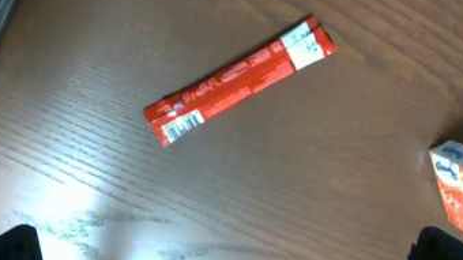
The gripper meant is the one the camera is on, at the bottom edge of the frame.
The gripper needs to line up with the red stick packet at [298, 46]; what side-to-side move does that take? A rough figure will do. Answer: 6 centimetres to the right
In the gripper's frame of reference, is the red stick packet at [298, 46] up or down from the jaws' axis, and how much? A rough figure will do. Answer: 5 centimetres down
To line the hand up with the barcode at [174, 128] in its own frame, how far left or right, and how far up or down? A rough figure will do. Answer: 4 centimetres to the left; 11 centimetres down
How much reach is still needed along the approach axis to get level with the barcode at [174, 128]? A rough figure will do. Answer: approximately 23 centimetres
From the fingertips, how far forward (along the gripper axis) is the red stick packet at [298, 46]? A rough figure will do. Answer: approximately 26 centimetres
